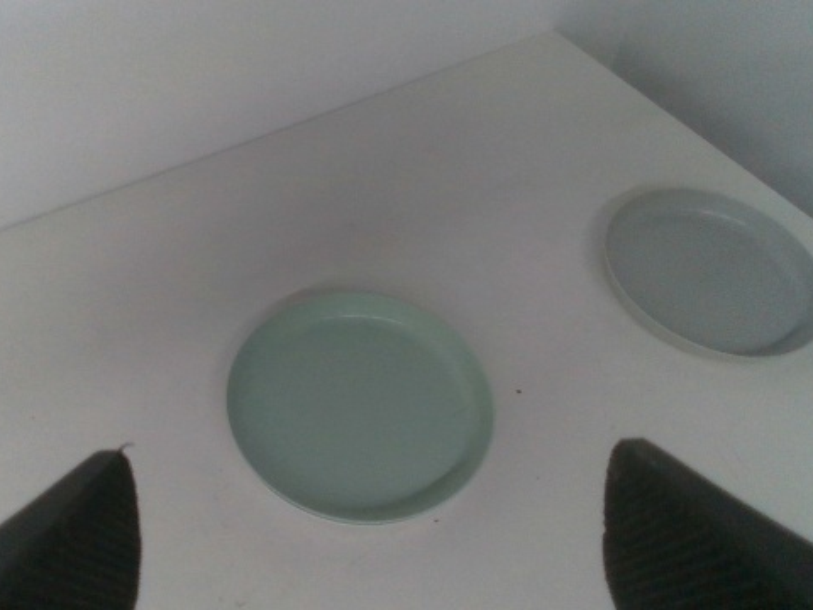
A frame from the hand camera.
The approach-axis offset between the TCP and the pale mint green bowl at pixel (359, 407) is 373 mm.
